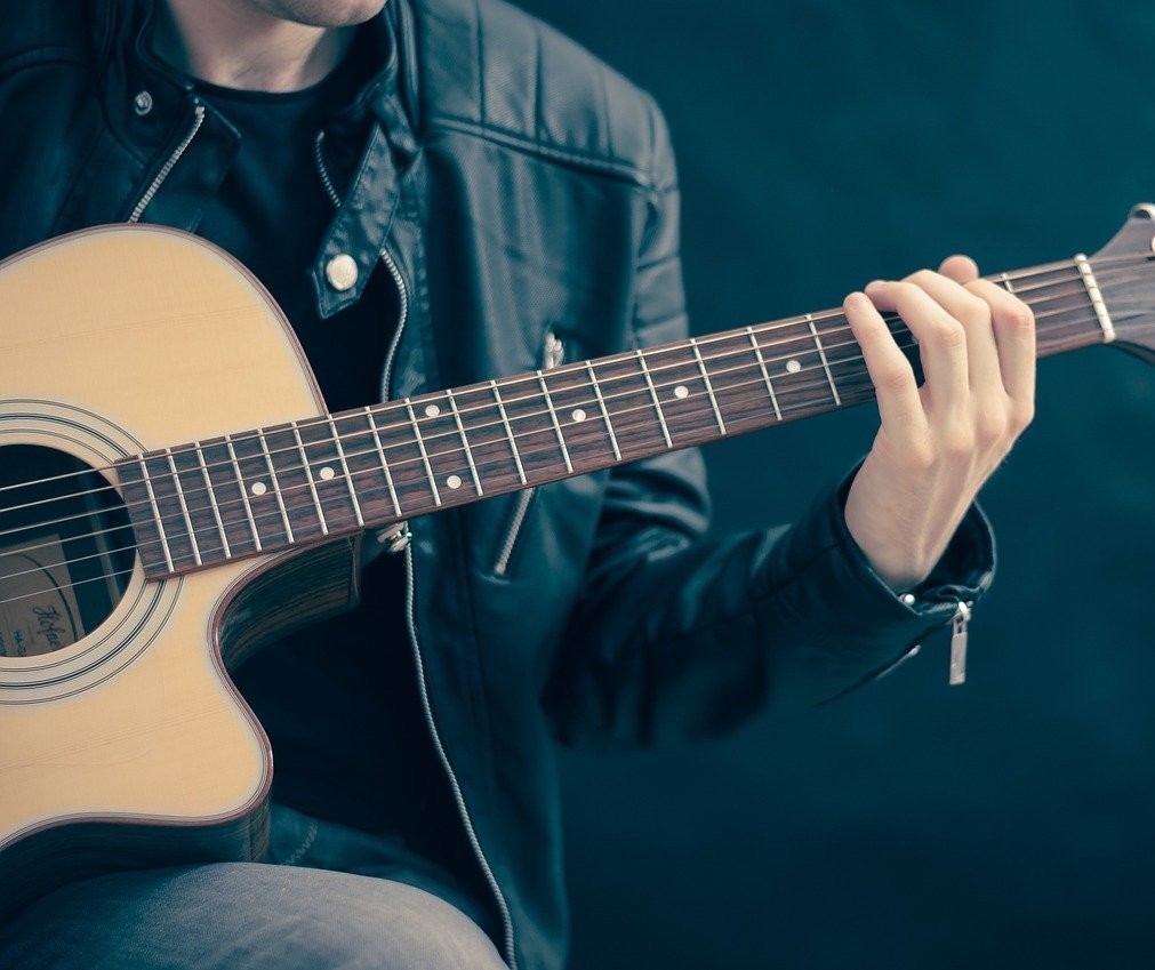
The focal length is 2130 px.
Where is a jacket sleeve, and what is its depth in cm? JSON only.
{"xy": [724, 590], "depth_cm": 108.4}
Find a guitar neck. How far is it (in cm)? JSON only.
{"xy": [526, 430], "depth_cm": 97.9}
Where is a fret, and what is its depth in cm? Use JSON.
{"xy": [184, 507], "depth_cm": 94.8}
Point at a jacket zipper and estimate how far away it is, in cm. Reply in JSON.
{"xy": [528, 495], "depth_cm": 108.7}
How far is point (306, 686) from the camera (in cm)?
108.5
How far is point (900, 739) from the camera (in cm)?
137.9
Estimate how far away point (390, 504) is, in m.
0.964
